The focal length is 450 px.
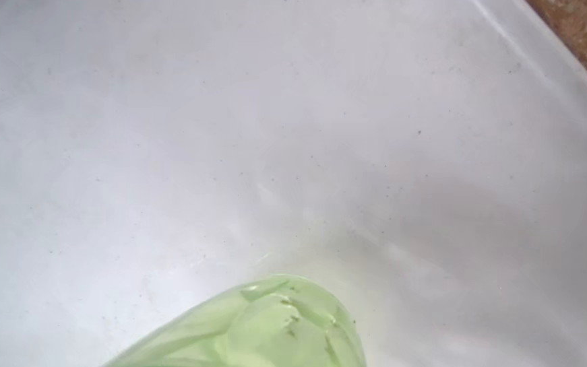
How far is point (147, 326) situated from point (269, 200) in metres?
0.065

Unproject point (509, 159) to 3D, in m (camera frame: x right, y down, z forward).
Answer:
(0.087, -0.009, 0.171)

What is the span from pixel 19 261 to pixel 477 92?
0.185 meters

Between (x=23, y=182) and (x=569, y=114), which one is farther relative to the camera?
(x=23, y=182)

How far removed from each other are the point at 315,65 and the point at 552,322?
0.134 m

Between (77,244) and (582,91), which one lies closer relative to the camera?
(582,91)

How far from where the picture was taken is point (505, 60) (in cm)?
17.3

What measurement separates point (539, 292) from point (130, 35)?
18.4 centimetres

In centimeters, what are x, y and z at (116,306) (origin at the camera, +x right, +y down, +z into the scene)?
(-6.5, 4.4, 18.5)

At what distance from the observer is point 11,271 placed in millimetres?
191

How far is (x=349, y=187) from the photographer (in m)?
0.178

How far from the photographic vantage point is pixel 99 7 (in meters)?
0.193

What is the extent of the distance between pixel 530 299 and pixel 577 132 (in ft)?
0.215

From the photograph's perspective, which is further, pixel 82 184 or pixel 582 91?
pixel 82 184

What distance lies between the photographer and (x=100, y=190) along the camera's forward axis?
0.189 meters

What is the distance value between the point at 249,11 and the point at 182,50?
2.9 centimetres

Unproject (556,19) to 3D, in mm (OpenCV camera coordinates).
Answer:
(108, -62, 175)

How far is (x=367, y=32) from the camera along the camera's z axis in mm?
181

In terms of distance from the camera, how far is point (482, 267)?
6.67 inches

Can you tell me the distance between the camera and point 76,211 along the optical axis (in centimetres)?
18.9

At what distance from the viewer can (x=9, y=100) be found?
19.4 cm
